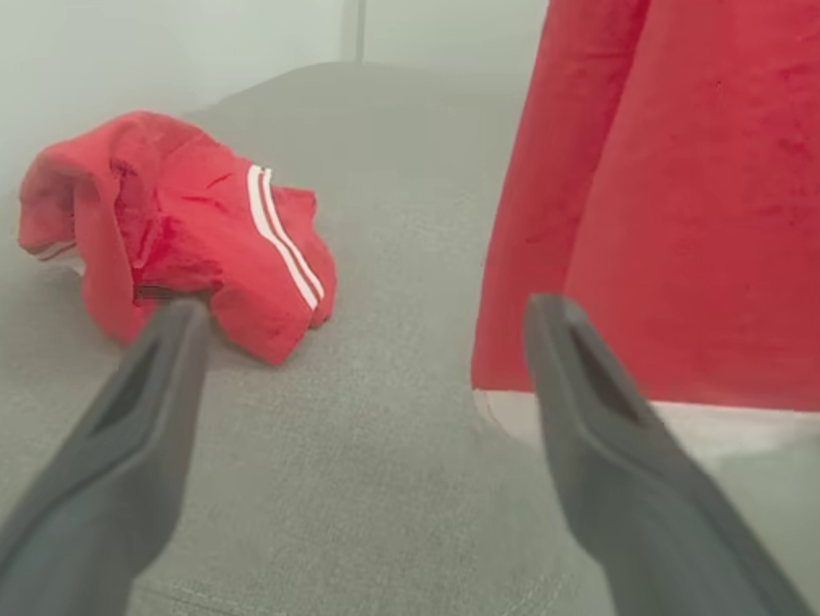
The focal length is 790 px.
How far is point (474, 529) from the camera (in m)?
0.344
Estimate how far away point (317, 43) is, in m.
1.599
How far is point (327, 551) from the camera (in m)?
0.331
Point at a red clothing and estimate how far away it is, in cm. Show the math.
Location: (179, 221)
Opposite edges: (34, 164), (317, 325)
Apparent span = √((317 - 34)² + (325 - 164)²) = 326 px
Real span ≈ 15.9 cm
Depth = focal length × real span / apparent span = 790 × 15.9 / 326 = 38.5 cm
